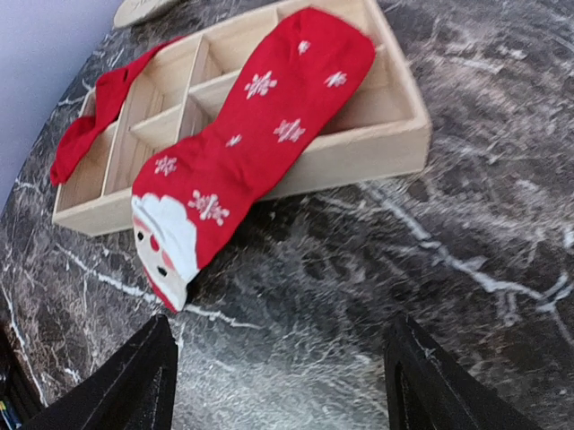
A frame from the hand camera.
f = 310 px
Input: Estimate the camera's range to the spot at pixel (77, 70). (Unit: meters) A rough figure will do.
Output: 0.49 meters
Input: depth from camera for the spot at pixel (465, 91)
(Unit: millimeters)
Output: 195 millimeters
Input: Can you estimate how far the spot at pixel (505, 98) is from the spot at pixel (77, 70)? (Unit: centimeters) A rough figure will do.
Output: 70 centimeters
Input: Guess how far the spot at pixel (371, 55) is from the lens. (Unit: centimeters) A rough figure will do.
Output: 17 centimeters
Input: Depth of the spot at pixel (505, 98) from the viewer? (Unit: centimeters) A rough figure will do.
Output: 18 centimeters
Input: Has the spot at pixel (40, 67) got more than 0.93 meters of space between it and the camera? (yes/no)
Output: no
